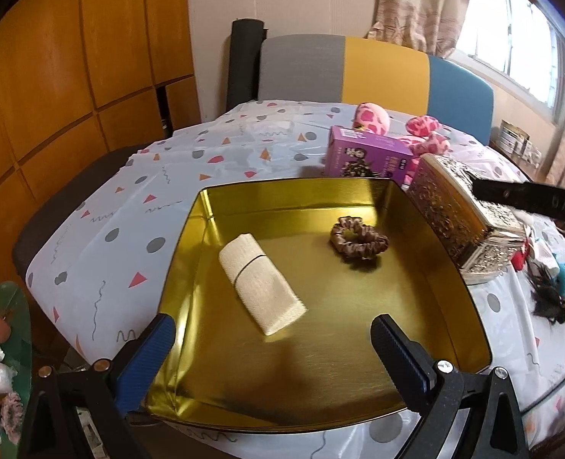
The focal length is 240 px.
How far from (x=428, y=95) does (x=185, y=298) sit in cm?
109.9

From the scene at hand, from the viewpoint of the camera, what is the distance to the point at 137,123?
0.843 meters

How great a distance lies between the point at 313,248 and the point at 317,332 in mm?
109

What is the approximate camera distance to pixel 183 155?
492mm

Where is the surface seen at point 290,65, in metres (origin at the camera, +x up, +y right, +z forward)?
(0.725, 0.043, 0.849)

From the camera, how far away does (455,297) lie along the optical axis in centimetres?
18.1

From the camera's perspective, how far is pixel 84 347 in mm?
177

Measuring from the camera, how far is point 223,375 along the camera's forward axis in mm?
171

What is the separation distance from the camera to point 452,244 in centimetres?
22.4

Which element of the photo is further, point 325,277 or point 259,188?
point 259,188

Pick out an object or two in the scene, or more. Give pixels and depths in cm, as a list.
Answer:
- rolled cloth [262, 283]: 20.6 cm
- brown scrunchie [359, 237]: 28.3 cm
- gold tray [313, 380]: 16.8 cm

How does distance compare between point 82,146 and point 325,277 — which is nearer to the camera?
point 325,277

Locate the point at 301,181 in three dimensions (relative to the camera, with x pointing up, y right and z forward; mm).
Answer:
(64, 25, 309)

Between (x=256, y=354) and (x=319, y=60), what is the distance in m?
1.059

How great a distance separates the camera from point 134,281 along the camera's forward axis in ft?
0.802

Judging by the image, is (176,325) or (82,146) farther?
(82,146)

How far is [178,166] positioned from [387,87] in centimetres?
86.6

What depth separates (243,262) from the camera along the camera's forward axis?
0.224 m
